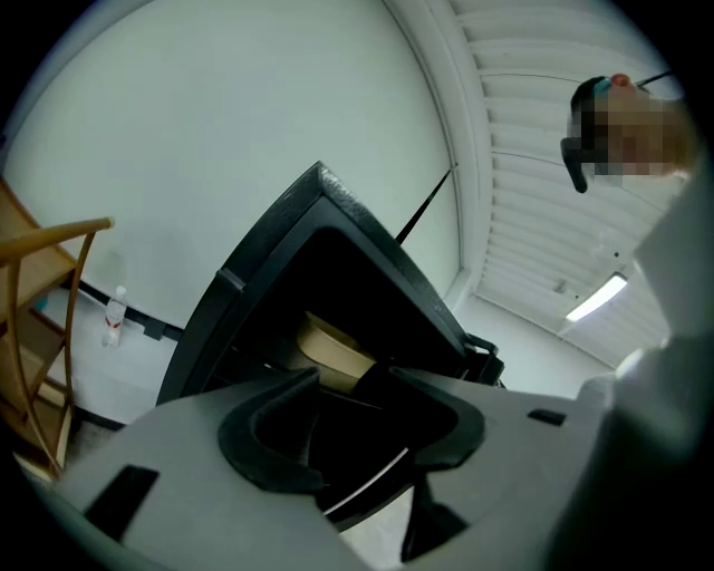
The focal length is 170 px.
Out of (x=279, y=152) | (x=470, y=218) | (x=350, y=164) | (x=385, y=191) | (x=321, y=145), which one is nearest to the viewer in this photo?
(x=279, y=152)

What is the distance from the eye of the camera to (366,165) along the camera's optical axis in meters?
0.766

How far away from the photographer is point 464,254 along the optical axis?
2.329 meters

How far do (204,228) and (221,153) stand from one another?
258mm

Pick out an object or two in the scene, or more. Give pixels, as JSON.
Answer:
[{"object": "shelf", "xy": [365, 482]}]

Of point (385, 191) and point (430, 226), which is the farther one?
point (430, 226)

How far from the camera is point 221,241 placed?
19.38 inches

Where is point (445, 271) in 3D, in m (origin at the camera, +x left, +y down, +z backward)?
(-1.192, -0.187, -2.129)

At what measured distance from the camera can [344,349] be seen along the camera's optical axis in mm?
277

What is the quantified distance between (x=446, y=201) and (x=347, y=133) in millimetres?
1244

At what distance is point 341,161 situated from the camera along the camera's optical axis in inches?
26.50

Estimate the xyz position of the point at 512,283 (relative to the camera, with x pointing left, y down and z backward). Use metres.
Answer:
(-2.816, -0.028, -2.429)

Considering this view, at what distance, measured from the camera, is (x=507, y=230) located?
1752mm

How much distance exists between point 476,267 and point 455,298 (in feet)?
2.225

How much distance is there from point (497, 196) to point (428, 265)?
1.236 m

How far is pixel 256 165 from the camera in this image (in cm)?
46.8

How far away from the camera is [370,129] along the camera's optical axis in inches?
26.96

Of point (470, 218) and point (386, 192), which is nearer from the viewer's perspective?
point (386, 192)
